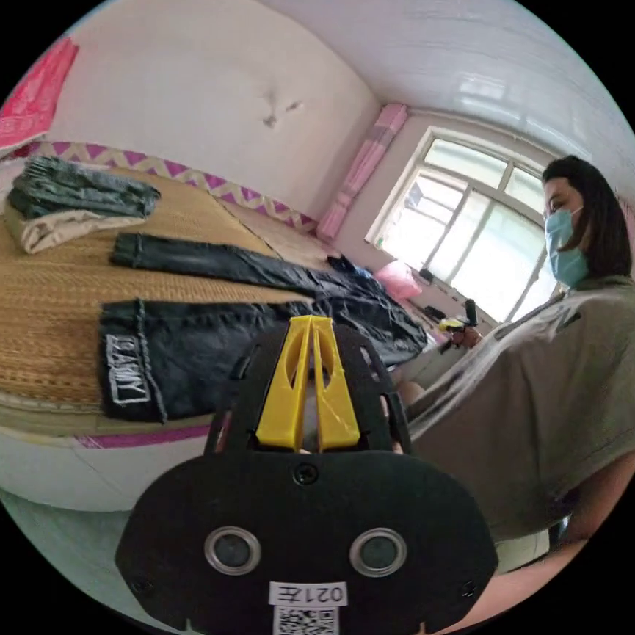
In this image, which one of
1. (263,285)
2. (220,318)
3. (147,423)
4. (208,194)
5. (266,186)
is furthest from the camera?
(266,186)

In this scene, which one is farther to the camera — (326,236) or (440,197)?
(326,236)

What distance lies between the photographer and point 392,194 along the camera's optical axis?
7.171ft

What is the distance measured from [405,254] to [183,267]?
92.70 inches

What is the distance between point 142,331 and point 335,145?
2.979m

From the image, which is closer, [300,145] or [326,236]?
[300,145]

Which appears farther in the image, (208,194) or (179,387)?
(208,194)

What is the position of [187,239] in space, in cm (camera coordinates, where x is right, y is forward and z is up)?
(-36.4, 48.8, 21.8)

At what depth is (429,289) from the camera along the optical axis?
1.928 metres

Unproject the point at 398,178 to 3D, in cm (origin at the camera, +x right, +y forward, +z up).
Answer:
(101.1, 208.2, 169.6)

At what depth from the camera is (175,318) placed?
0.801 feet

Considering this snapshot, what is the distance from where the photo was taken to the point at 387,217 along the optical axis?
2305mm

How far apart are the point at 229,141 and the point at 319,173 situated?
3.972 feet

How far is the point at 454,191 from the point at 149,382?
285.9cm

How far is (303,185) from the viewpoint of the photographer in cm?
230.1

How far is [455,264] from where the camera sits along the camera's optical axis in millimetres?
1877

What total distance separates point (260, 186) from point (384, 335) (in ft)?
7.333

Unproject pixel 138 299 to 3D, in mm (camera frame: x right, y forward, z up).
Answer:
(-238, 212, 22)

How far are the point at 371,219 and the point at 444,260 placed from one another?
0.994 m

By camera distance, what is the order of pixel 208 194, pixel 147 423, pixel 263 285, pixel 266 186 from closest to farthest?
pixel 147 423 < pixel 263 285 < pixel 208 194 < pixel 266 186

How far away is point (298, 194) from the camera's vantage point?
2346 millimetres

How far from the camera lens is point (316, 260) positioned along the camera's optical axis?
4.044ft

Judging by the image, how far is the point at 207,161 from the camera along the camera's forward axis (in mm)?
1516
